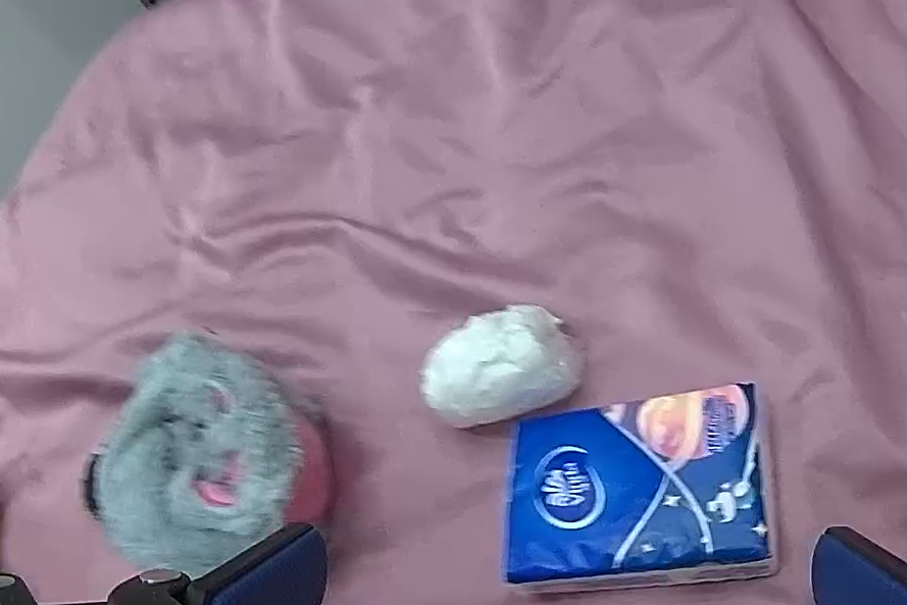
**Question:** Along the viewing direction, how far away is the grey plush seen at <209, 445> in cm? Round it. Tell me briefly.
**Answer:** In this image, the depth of the grey plush seen at <209, 445> is roughly 22 cm.

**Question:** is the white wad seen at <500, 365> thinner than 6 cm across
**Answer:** yes

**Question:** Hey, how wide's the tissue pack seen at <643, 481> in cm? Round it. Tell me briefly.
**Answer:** The tissue pack seen at <643, 481> has a width of 7 cm.

